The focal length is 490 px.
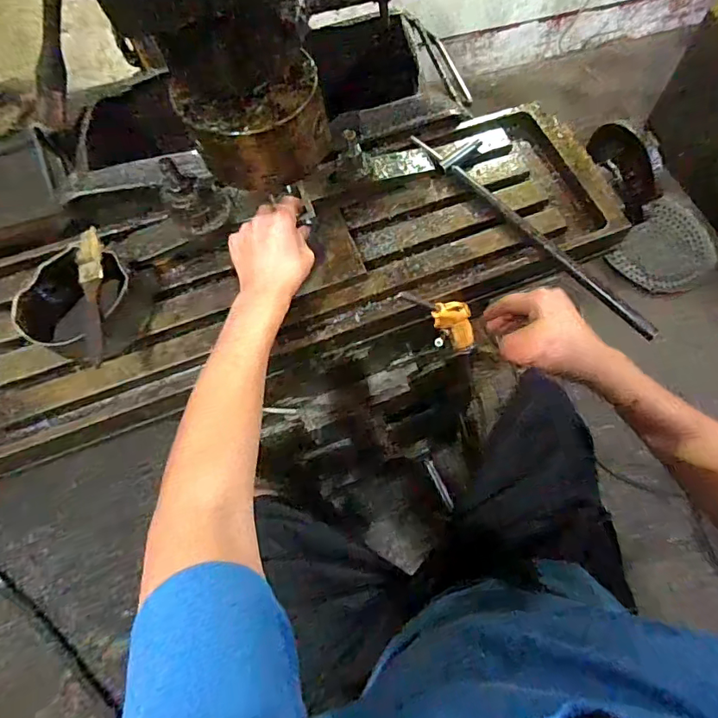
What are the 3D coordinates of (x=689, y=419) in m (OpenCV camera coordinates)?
(0.279, 0.051, 0.389)

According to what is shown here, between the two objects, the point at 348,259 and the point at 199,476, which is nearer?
the point at 199,476

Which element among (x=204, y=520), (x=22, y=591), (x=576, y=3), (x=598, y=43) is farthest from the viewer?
(x=598, y=43)

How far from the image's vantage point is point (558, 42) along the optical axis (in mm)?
1782

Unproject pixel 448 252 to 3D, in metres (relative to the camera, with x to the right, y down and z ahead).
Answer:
(0.108, -0.129, 0.561)

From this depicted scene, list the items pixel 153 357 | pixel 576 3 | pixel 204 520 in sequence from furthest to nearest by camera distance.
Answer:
pixel 576 3, pixel 153 357, pixel 204 520

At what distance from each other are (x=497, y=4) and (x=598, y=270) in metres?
1.033

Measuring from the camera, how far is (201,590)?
11.57 inches

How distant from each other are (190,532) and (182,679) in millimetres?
92

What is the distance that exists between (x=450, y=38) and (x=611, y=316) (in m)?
1.197

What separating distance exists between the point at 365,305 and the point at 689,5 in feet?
7.506

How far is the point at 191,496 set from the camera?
13.68 inches

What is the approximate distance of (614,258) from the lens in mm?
1517

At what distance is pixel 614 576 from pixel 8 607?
56.69 inches

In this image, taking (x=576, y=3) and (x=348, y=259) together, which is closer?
(x=348, y=259)

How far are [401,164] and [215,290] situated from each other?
267 mm

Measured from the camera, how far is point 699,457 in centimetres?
38.1

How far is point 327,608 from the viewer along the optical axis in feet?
2.040

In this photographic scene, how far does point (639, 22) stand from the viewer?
1775 mm

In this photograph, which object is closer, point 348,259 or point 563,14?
point 348,259

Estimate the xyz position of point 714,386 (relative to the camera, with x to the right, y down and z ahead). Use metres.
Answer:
(1.316, 0.100, 1.673)

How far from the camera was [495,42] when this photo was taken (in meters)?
1.742

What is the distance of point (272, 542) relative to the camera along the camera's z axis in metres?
0.678
